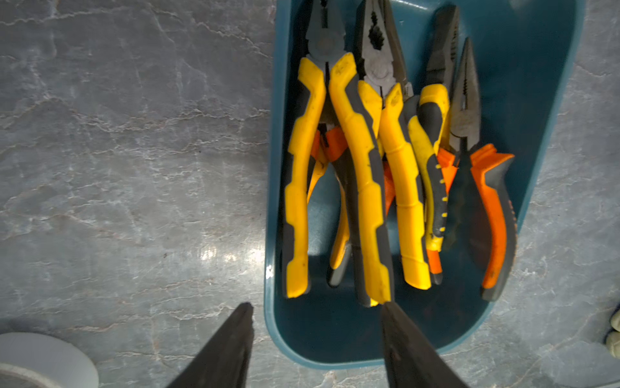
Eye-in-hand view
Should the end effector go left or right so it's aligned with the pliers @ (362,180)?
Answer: Right, as far as I can tell.
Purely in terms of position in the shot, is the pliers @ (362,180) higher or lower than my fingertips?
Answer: The pliers @ (362,180) is higher in the shot.
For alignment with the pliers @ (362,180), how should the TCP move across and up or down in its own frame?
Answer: Move 2.7 cm right and 3.9 cm up.
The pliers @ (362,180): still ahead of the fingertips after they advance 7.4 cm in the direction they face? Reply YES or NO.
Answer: NO.
